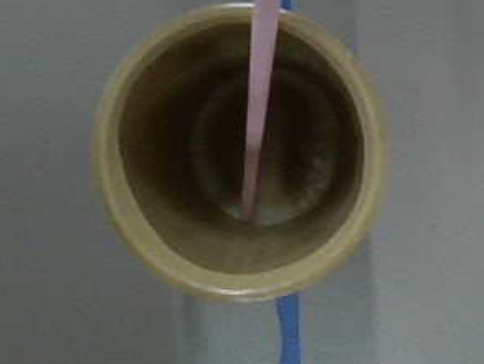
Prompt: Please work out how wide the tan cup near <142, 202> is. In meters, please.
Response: About 0.082 m across.

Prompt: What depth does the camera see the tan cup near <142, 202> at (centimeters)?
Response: Around 22.5 cm.

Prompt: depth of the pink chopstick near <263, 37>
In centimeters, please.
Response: That's 20.5 cm.

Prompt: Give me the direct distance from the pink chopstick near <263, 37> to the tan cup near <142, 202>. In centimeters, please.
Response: That's roughly 6.3 cm.

